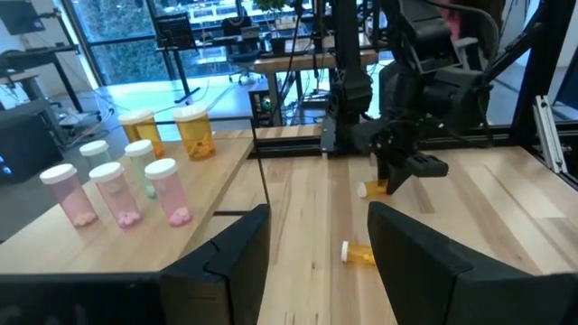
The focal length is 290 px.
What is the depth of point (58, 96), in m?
3.709
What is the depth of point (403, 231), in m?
0.079
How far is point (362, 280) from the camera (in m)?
0.375
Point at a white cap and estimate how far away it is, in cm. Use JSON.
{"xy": [60, 171], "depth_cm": 26.9}
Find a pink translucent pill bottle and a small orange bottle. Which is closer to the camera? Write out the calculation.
Pink translucent pill bottle: at (107, 176), depth ≈ 25.5 cm
Small orange bottle: at (356, 253), depth ≈ 39.3 cm
Comparison: 25.5 < 39.3
Closer to the camera: pink translucent pill bottle
